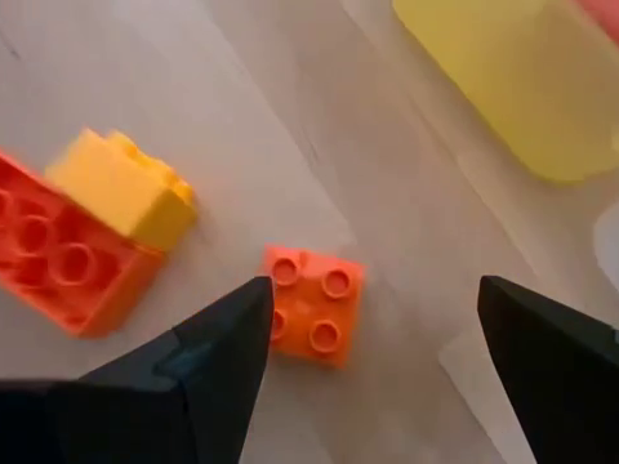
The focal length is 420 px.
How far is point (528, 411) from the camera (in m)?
0.086
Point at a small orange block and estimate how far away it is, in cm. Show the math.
Location: (317, 279)
Edge pixels: (295, 355), (317, 254)
Span in the image = sqrt((317 - 295)^2 + (355 - 254)^2) = 103 px
True span: about 3.1 cm
Depth = focal length * true span / span in the image = 420 * 3.1 / 103 = 12.6 cm
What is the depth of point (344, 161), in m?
0.157
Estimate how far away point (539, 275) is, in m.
0.151
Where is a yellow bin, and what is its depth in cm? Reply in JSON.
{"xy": [561, 92], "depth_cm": 14.2}
